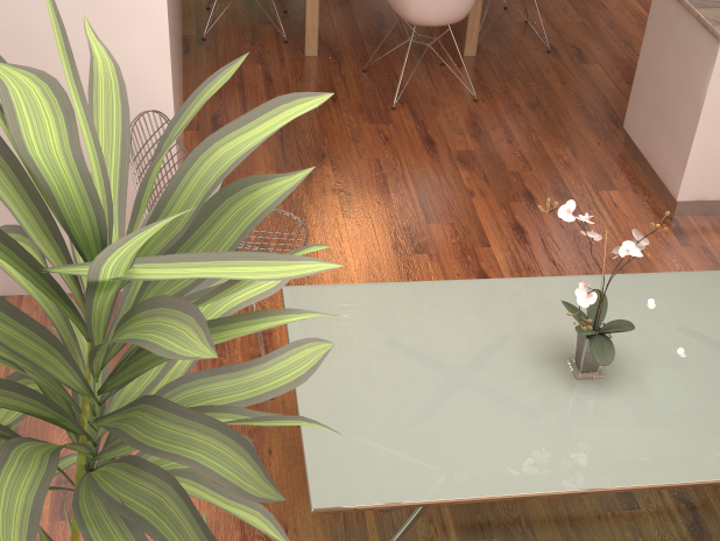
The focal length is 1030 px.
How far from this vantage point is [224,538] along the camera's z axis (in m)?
3.11

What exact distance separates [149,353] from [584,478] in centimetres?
168

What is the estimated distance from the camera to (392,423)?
2757 mm

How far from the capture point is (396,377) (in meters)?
2.92

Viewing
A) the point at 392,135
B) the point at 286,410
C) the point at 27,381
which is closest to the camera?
the point at 27,381

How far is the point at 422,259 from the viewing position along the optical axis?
14.5 feet

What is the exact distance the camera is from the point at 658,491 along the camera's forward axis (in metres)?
3.36

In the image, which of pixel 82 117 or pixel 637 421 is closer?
pixel 82 117

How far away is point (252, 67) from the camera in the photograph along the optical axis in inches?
233

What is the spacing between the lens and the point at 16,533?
1.08m

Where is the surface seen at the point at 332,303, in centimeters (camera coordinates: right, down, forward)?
(-8, 10, 319)

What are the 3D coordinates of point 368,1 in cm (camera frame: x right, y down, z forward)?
(6, -176, 685)

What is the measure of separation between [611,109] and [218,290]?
16.1ft

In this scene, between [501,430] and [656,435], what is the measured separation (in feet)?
1.40

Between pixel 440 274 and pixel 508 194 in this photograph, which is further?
pixel 508 194

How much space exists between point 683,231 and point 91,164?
397 cm

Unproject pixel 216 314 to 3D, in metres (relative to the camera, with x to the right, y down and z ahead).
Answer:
(-0.19, 0.06, 1.33)

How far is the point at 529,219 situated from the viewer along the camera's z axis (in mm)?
4732

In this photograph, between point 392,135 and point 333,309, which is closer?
point 333,309

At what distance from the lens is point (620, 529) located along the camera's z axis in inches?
127

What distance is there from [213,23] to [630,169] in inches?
103

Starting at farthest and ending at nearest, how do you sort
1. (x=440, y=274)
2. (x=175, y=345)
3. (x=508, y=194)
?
(x=508, y=194), (x=440, y=274), (x=175, y=345)

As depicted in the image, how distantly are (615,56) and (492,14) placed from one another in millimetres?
908
